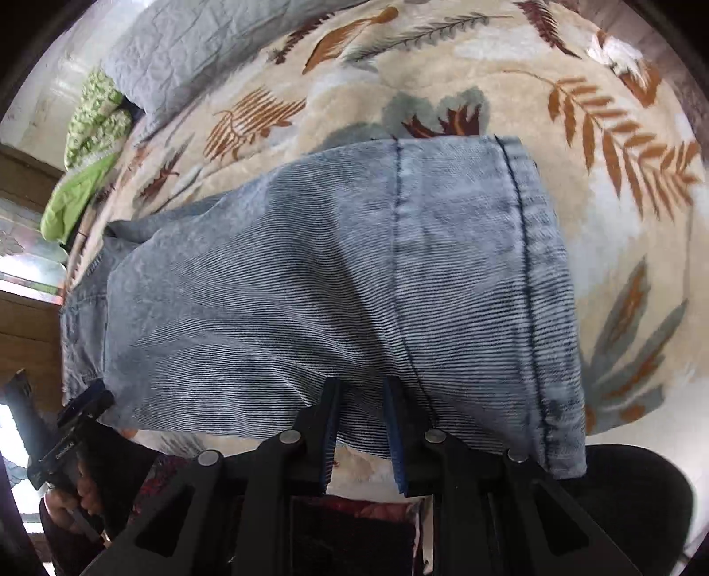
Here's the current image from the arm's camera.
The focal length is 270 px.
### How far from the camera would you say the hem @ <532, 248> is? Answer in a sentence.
Seen from the camera, the hem @ <532, 248> lies at a depth of 3 inches.

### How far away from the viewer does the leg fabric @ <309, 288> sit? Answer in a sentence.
The camera sees the leg fabric @ <309, 288> at a depth of 5 inches.

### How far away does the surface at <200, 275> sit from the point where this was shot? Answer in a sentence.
The camera sees the surface at <200, 275> at a depth of 5 inches.

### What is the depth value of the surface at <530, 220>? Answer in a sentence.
The distance between the lens and the surface at <530, 220> is 3 inches.

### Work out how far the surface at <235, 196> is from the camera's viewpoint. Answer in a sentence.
The camera sees the surface at <235, 196> at a depth of 6 inches.

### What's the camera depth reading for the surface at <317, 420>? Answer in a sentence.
The surface at <317, 420> appears at a camera distance of 3 inches.

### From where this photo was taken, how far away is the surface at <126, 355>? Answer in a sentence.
Seen from the camera, the surface at <126, 355> lies at a depth of 7 inches.

